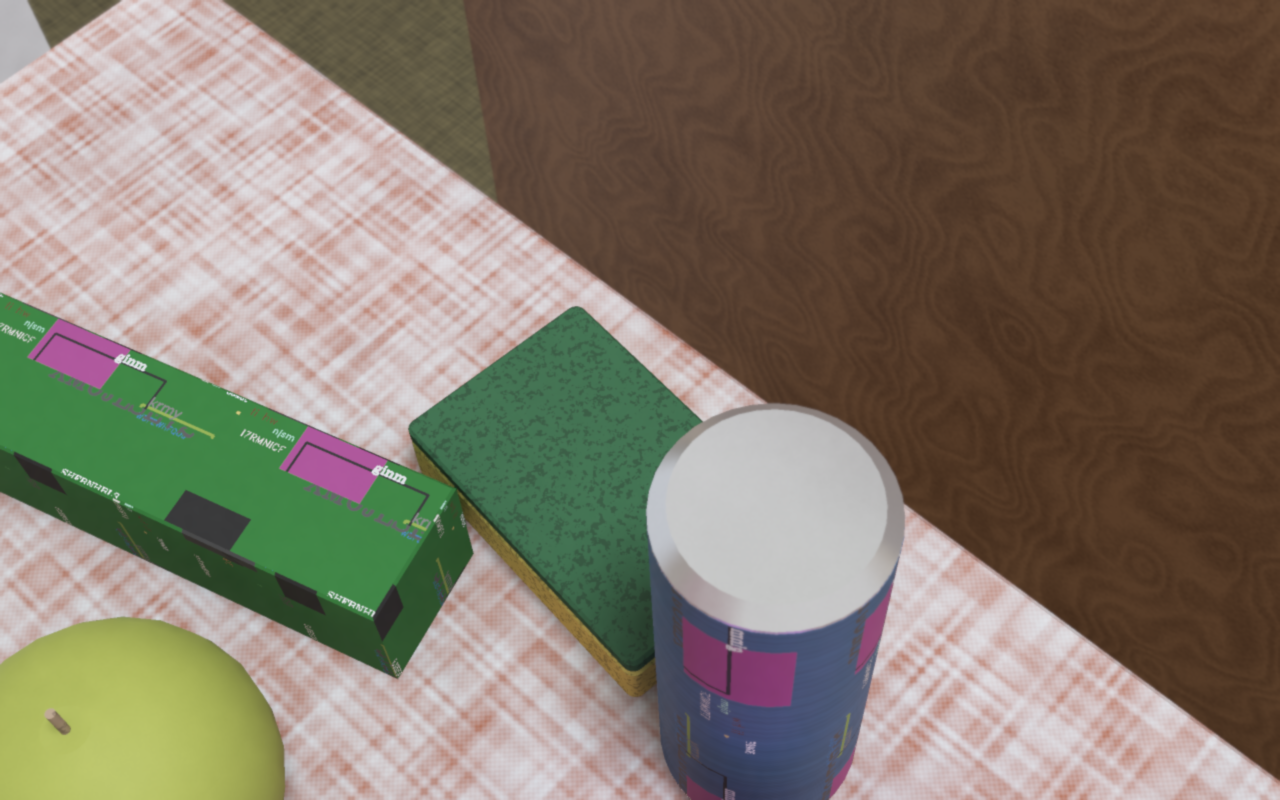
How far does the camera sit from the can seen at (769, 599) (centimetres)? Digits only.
31.8
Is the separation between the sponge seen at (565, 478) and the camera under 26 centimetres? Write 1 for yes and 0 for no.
0
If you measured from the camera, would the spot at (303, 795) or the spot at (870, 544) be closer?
spot at (870, 544)
